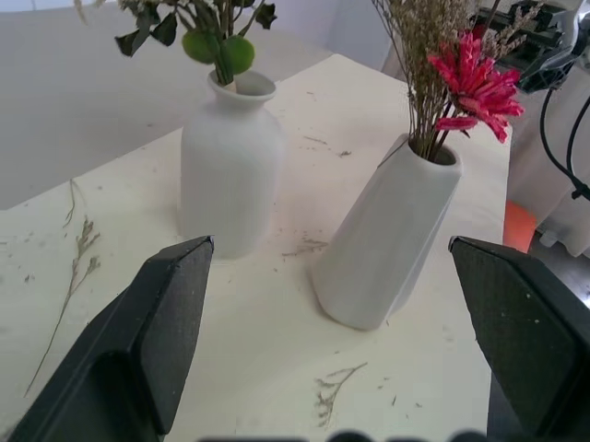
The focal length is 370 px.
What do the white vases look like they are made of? Ceramic, by the look of it
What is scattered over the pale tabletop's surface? The tabletop is dotted with dry plant sprigs and small crumbled bits.
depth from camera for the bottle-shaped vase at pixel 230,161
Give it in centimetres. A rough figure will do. 24 centimetres
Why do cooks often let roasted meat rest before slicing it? Resting helps the meat hold on to more of its juices when it is cut.
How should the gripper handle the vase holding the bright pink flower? Grip its body gently and keep it upright so that it doesn't tip over or drop its stems.
